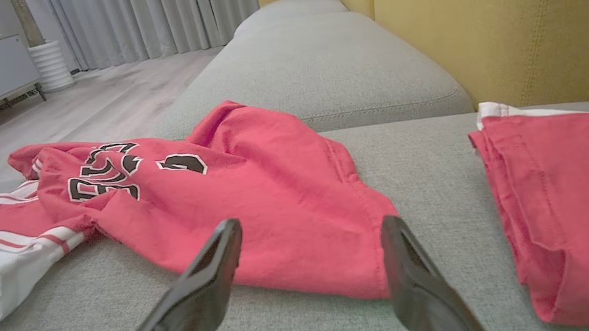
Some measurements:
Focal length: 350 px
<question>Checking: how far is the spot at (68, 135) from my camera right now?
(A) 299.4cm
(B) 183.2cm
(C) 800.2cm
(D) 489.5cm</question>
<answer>(B)</answer>
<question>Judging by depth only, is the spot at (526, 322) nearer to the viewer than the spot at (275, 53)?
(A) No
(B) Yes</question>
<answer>(B)</answer>
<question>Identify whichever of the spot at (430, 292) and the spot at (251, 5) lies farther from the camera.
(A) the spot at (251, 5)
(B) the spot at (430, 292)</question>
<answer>(A)</answer>
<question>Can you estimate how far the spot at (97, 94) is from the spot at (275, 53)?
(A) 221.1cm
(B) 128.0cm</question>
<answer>(A)</answer>
